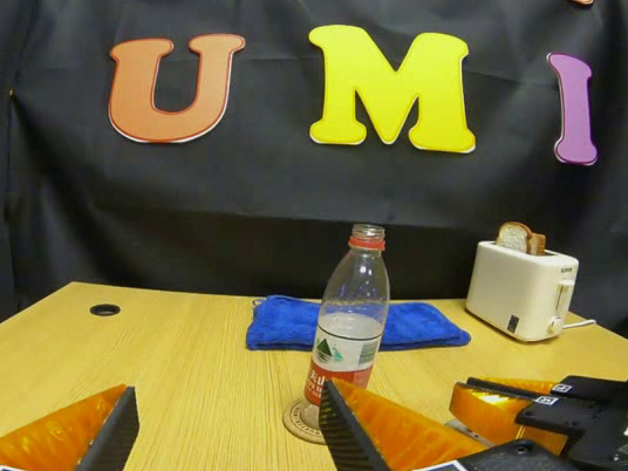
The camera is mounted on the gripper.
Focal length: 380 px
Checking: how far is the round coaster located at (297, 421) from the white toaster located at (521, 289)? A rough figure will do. 17 in
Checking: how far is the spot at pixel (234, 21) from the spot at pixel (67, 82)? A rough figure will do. 16 in
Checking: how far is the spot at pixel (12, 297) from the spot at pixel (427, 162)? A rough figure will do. 37 in
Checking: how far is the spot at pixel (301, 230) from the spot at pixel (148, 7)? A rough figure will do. 28 in
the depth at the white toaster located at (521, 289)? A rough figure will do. 21 in
